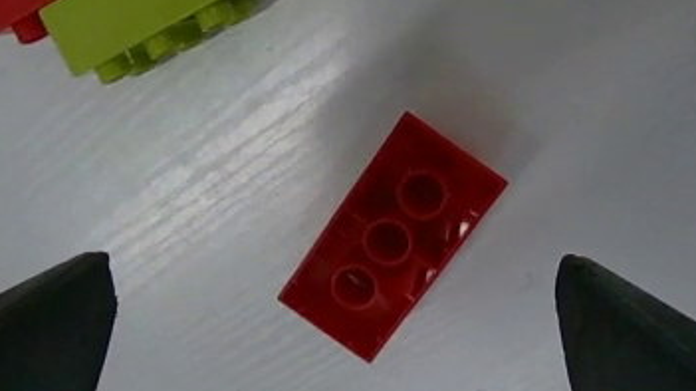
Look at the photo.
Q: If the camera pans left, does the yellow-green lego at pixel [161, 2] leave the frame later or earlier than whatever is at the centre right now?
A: later
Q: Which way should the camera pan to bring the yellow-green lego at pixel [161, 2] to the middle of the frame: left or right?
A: left
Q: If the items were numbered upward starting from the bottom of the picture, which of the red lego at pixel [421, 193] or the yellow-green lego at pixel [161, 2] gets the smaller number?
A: the red lego
